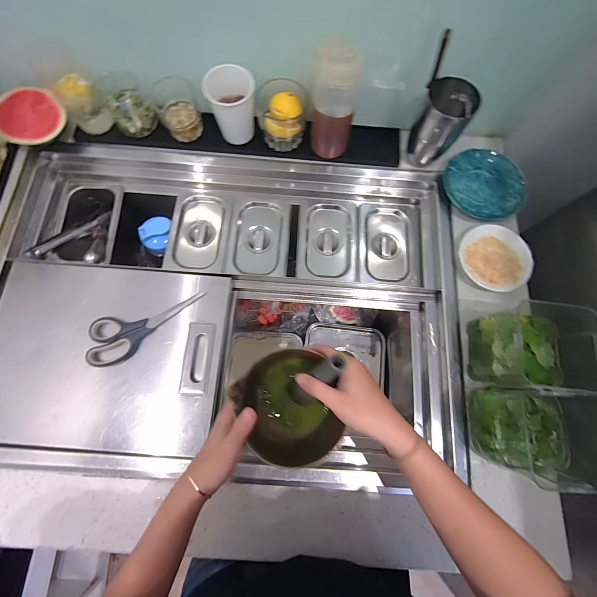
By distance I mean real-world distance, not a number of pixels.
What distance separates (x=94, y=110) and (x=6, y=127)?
14.4 centimetres

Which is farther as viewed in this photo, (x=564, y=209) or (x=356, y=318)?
(x=356, y=318)

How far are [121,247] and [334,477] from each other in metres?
0.586

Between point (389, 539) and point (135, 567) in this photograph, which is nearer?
point (135, 567)

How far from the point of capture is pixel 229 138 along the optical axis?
20.51 inches

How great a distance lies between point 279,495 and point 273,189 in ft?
1.902

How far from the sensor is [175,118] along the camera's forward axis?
489mm

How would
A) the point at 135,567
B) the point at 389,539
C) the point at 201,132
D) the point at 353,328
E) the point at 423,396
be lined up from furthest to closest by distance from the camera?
1. the point at 353,328
2. the point at 201,132
3. the point at 423,396
4. the point at 389,539
5. the point at 135,567

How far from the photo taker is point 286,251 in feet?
1.734

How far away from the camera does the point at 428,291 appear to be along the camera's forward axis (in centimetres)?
49.1

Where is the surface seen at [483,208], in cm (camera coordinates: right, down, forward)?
(31.9, -15.5, 49.9)

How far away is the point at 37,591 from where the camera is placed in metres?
0.774

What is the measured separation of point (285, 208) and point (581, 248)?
1.697ft

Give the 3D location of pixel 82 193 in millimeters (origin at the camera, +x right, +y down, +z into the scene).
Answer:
(-410, -200, 549)

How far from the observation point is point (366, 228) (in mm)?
539

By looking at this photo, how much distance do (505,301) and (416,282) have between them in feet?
0.450

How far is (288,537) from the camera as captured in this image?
15.01 inches

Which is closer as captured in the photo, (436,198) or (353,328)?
(436,198)

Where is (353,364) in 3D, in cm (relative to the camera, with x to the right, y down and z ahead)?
(5.9, 7.1, 31.4)

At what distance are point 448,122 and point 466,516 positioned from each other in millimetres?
508

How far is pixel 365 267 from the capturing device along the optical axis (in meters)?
0.521

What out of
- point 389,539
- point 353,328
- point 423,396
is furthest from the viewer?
point 353,328

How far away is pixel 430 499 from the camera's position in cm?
27.3
